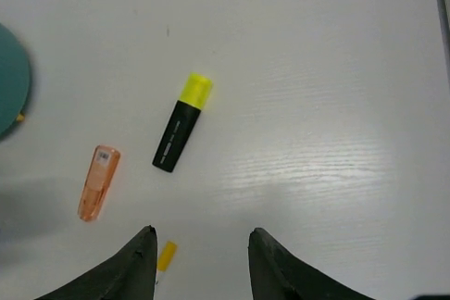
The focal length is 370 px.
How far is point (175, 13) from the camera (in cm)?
39.4
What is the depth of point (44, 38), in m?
0.42
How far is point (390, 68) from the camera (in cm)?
35.7
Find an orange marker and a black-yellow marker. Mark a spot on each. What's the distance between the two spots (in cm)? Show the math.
Orange marker: pixel (105, 161), depth ≈ 39.0 cm
Black-yellow marker: pixel (189, 106), depth ≈ 37.3 cm
Gap in the image plane ≈ 10.7 cm
Depth gap = 39.0 - 37.3 = 1.7 cm
Distance = √(gap in the image plane² + depth gap²) = √(10.7² + 1.7²) = 10.8 cm
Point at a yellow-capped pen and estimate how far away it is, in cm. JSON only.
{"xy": [164, 259], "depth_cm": 38.5}
